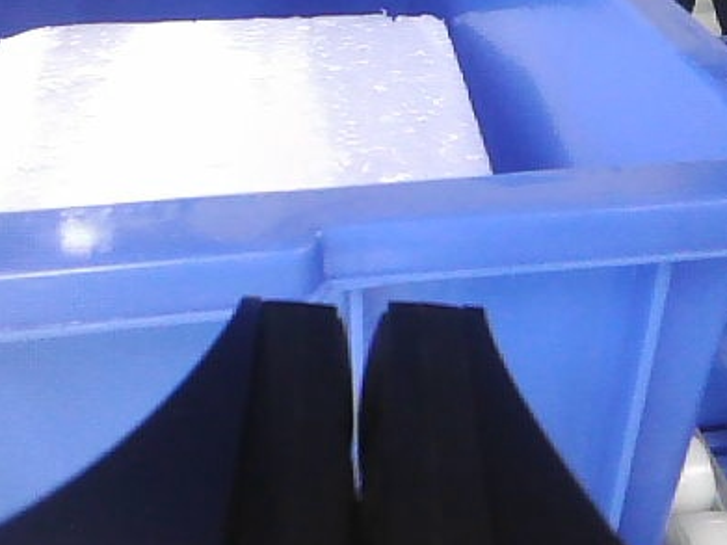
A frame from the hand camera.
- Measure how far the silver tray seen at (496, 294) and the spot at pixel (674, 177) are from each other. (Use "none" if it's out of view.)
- none
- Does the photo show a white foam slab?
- yes
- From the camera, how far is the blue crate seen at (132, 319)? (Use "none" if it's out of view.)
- 170 mm
